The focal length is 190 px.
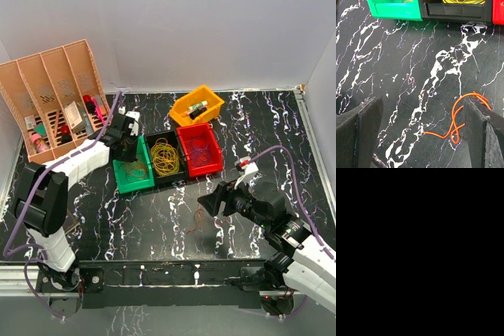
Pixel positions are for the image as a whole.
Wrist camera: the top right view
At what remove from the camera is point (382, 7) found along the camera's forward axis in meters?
0.368

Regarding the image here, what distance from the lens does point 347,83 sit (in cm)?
42.7

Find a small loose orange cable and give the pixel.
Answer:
[454,119]

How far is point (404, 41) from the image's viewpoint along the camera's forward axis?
377mm

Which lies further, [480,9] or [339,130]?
[480,9]

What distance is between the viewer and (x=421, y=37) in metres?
0.358

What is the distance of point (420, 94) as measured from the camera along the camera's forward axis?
328 millimetres

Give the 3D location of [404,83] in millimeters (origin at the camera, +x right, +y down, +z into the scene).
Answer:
(-28, -1, 351)

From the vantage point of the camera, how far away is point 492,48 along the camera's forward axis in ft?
0.932

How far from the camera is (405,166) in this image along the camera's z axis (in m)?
0.309

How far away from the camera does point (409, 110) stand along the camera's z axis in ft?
1.084

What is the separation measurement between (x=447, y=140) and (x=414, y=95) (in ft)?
0.307

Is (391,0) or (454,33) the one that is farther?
(391,0)

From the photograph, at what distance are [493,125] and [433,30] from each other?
287 millimetres

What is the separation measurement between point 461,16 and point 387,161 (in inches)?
10.29

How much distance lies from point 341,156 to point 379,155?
0.272 m

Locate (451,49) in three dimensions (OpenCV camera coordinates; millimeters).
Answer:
(52, -58, 320)
